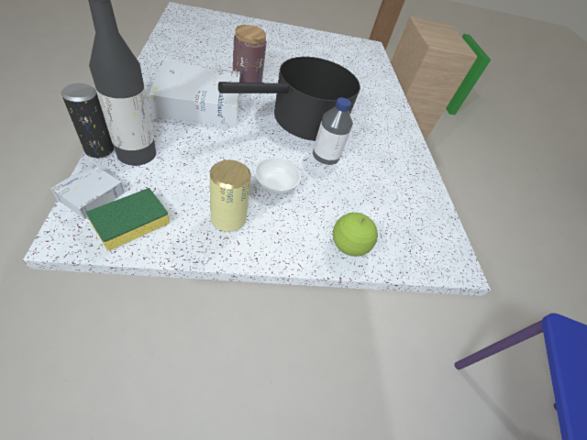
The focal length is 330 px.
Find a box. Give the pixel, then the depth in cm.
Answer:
[193, 93], 74.5 cm

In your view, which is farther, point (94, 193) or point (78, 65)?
point (78, 65)

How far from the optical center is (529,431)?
3.705 feet

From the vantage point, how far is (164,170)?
2.165ft

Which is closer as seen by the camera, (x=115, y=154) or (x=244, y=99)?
(x=115, y=154)

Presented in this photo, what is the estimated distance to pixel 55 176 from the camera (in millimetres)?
1428

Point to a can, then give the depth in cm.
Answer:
[229, 194], 51.5 cm

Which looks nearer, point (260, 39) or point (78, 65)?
point (260, 39)

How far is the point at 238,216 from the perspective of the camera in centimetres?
56.6

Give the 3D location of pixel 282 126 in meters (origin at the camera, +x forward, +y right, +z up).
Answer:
(0.819, -0.029, 0.237)

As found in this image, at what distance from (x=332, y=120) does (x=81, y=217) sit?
20.01 inches

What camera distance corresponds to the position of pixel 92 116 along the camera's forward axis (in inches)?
22.74

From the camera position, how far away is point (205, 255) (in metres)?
0.558

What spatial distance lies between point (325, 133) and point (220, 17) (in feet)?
2.517

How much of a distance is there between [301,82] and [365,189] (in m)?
0.369

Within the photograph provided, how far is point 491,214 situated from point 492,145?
2.385ft

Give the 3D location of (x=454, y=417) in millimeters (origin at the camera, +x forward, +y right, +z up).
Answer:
(1112, 550, -676)

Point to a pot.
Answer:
(309,81)

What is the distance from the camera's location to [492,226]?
1.745 meters

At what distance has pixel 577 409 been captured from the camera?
0.733m
